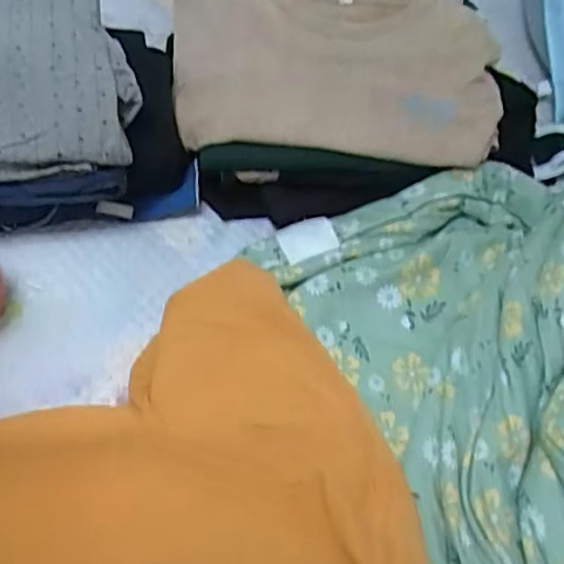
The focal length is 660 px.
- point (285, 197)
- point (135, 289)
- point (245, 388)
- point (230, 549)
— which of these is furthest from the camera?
point (285, 197)

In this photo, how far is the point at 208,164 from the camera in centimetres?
70.7

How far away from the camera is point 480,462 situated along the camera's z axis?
0.557m

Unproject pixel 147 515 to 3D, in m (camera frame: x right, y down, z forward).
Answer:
(-0.105, 0.181, 0.515)

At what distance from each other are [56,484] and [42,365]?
0.127 m

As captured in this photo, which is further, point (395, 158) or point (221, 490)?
point (395, 158)

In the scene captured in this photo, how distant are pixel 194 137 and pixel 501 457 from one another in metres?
0.445

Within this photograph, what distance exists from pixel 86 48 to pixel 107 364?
0.986ft

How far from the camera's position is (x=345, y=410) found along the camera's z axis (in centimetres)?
58.8

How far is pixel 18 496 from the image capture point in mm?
510

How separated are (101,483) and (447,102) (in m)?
0.520

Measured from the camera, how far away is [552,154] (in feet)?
2.816

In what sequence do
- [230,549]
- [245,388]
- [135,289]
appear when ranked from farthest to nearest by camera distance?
[135,289], [245,388], [230,549]

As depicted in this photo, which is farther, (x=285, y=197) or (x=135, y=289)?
(x=285, y=197)

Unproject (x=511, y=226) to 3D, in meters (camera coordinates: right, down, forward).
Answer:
(0.261, -0.063, 0.759)

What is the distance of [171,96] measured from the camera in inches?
29.73

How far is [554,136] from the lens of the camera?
33.91 inches

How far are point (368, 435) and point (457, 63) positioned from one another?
44.4cm

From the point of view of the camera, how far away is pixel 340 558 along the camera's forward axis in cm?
50.9

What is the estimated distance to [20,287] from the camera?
0.655m

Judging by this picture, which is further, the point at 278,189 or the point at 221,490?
the point at 278,189

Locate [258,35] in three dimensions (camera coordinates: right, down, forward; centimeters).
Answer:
(-2.7, -28.6, 75.3)

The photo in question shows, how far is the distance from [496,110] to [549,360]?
0.996ft
